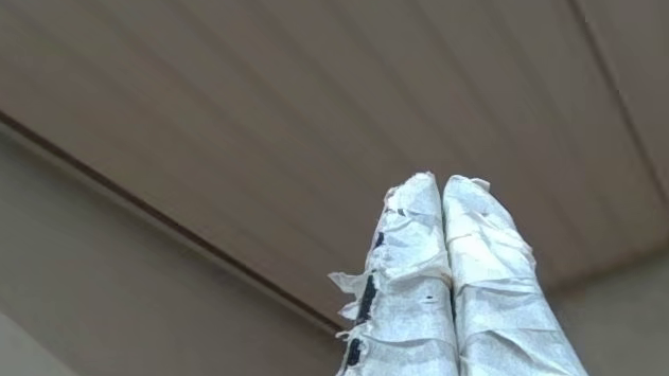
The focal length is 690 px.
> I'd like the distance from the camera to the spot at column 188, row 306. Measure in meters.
around 0.727 m
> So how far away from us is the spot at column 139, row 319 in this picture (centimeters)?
around 66.3 cm
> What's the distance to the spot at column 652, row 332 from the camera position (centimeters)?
around 78.1 cm
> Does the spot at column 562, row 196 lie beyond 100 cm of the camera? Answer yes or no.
no
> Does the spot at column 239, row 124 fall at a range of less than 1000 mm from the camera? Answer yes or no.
yes
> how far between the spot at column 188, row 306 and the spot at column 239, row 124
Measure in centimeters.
around 24.4 cm
